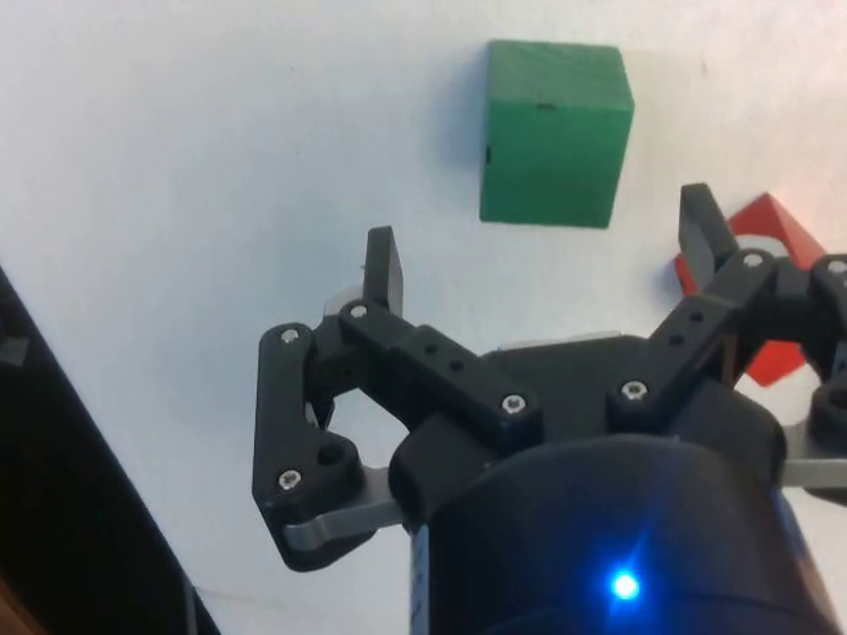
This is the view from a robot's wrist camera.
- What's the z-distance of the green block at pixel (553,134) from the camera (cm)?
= 27.6
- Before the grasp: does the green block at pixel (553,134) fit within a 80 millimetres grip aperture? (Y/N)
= Y
